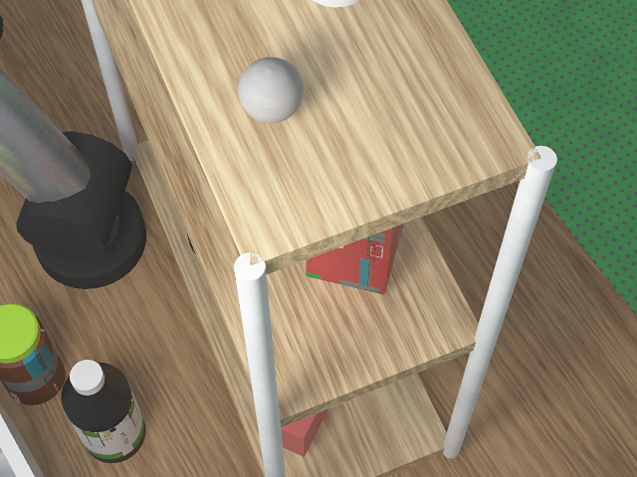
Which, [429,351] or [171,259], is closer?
[429,351]

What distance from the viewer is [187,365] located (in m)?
1.24

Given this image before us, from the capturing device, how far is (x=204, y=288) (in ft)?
4.16

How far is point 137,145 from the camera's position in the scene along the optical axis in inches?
53.36

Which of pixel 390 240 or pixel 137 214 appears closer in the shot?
pixel 390 240

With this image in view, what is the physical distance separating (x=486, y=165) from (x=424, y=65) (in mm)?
82

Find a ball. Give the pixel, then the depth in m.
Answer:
(271, 89), 0.680 m

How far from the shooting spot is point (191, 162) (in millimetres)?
1022

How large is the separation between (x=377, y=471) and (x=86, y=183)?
1.370 ft

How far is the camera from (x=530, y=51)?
229.2 centimetres

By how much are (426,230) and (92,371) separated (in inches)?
13.23

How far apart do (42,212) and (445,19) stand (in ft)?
1.84

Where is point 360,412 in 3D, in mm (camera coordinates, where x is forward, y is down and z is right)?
(1199, 181, 44)

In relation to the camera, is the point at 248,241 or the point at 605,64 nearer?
the point at 248,241

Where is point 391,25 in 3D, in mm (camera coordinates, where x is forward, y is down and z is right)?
(748, -138, 47)

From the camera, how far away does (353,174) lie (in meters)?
0.69

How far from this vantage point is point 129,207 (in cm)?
129.6

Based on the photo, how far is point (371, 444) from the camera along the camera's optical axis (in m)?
1.18
